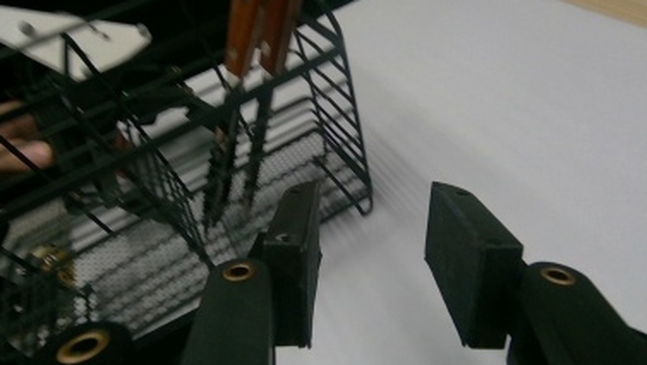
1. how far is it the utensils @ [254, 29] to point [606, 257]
Close to 0.223m.
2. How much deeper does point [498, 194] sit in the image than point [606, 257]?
0.042m more distance.
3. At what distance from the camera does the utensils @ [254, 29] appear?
Close to 0.179m.
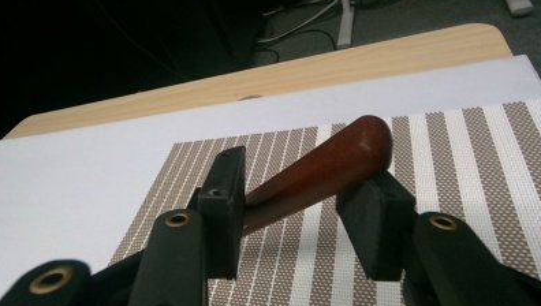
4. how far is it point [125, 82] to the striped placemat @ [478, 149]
Close to 1.642m.
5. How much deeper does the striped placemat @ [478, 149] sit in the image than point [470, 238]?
0.122m more distance.
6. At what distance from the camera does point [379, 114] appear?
Close to 0.233m.
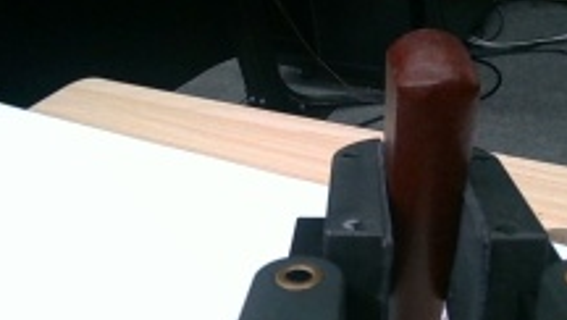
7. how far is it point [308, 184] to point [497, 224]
Close to 0.316m.
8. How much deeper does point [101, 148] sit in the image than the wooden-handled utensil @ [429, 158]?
0.414m more distance.
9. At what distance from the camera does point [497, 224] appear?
Close to 0.073m.
